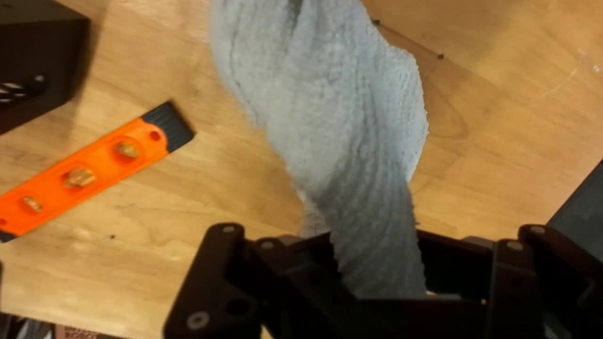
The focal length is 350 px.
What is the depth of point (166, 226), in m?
0.37
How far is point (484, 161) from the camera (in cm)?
36.7
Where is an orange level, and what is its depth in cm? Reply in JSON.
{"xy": [101, 164], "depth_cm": 32.1}
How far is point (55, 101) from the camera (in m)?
0.28
